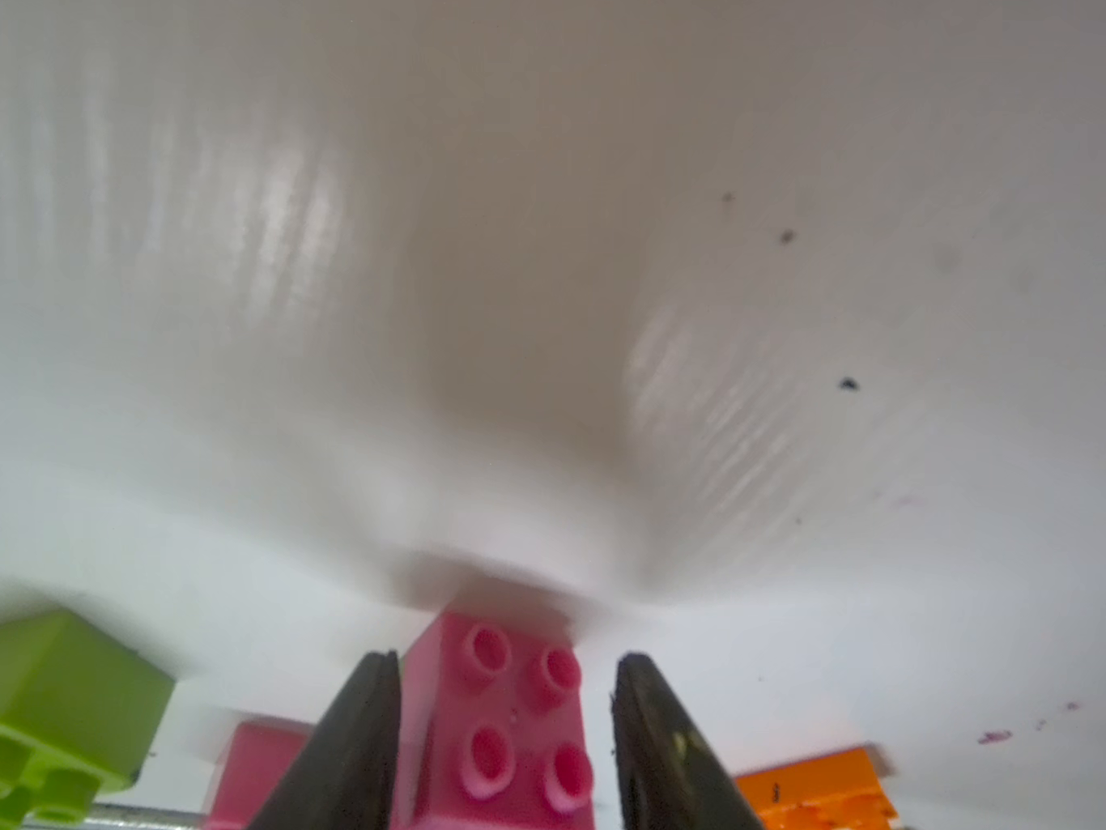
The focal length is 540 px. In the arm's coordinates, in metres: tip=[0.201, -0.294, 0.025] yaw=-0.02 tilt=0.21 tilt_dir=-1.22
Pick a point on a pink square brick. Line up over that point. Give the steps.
Pink square brick: pixel (491, 742)
Where the gripper would land: (504, 680)
Error right in the picture ≈ -0.002 m
Error up in the picture ≈ 0.002 m
Picture right, in the arm's axes = (cos(yaw), sin(yaw)) = (cos(-0.02), sin(-0.02)) = (1.000, -0.020)
Picture up, in the arm's axes = (-sin(yaw), cos(yaw)) = (0.020, 1.000)
Move = error right × picture right + error up × picture up = -0.002 × (1.000, -0.020) + 0.002 × (0.020, 1.000) = (-0.002, 0.002) m
New position = tip + move = (0.201, -0.294) + (-0.002, 0.002) = (0.199, -0.292) m
Length of the move = √((-0.002)² + 0.002²) = 0.003 m
Lined up to begin with (within 0.02 m)? 0.003 < 0.02, so yes
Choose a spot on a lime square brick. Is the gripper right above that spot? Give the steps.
Lime square brick: pixel (27, 715)
Where the gripper would land: (504, 680)
Error right in the picture ≈ -0.079 m
Error up in the picture ≈ 0.002 m
Picture right, in the arm's axes = (cos(yaw), sin(yaw)) = (cos(-0.02), sin(-0.02)) = (1.000, -0.020)
Picture up, in the arm's axes = (-sin(yaw), cos(yaw)) = (0.020, 1.000)
Move = error right × picture right + error up × picture up = -0.079 × (1.000, -0.020) + 0.002 × (0.020, 1.000) = (-0.079, 0.004) m
New position = tip + move = (0.201, -0.294) + (-0.079, 0.004) = (0.122, -0.290) m
Length of the move = √((-0.079)² + 0.004²) = 0.079 m
Lined up (within 0.02 m)? 0.079 ≥ 0.02, so no
